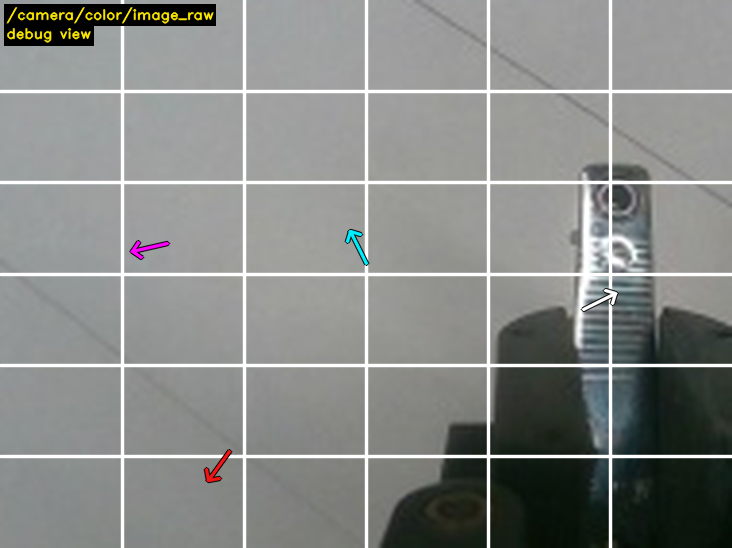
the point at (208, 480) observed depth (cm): 16.7
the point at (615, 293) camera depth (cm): 8.6
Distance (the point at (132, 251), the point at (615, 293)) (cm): 11.9
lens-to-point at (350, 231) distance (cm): 16.9
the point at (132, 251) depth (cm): 18.1
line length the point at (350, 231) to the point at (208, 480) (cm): 5.5
